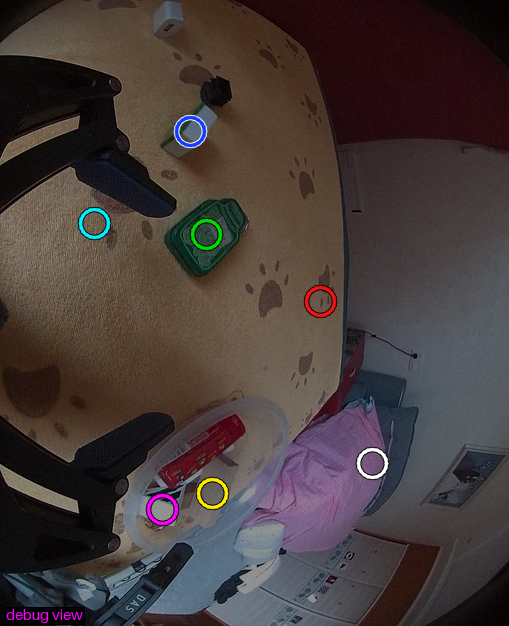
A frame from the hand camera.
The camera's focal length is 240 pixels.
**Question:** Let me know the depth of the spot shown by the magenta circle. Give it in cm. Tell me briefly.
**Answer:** About 14.5 cm from the camera.

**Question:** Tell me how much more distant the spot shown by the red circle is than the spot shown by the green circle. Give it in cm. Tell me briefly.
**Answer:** 18.6 cm.

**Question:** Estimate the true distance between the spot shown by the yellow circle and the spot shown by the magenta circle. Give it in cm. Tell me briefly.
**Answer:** Somewhere around 5.7 cm.

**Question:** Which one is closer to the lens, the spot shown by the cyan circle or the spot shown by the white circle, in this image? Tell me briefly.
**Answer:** The closer one is the spot shown by the cyan circle.

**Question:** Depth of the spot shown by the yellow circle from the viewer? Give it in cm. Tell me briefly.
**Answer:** It's 18.6 cm away.

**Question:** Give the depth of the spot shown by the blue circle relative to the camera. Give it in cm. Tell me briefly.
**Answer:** Depth: 12.7 cm.

